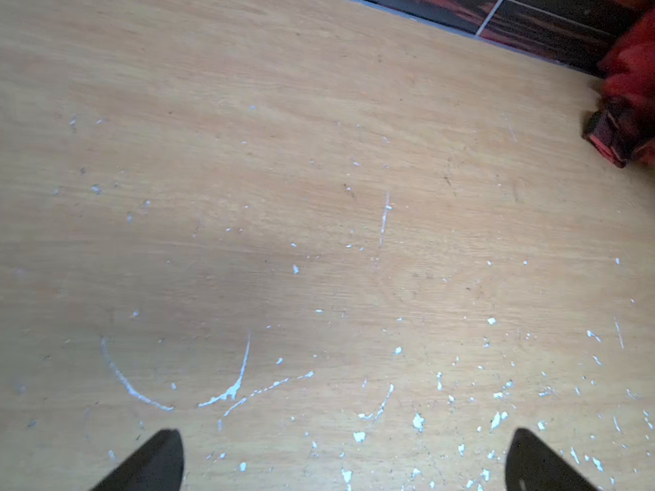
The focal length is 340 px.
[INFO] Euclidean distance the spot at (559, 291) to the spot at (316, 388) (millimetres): 277
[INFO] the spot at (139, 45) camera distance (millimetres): 325
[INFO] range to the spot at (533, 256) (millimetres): 359
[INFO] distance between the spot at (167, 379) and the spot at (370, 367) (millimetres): 148
